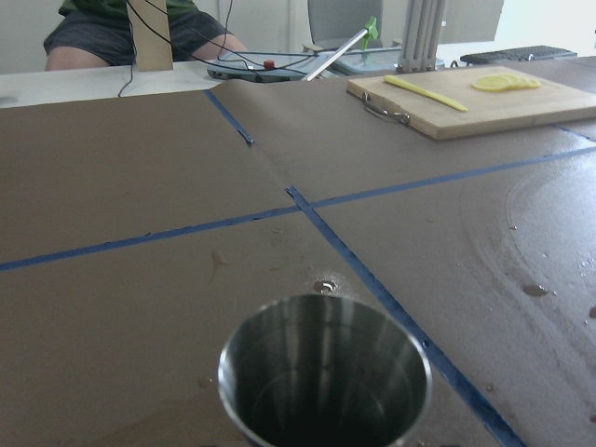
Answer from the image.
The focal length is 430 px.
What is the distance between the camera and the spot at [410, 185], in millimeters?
423

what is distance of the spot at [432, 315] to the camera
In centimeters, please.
27.5

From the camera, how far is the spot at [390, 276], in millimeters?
307

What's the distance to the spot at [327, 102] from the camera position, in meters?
0.642

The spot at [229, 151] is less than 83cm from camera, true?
yes

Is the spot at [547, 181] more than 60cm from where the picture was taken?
no

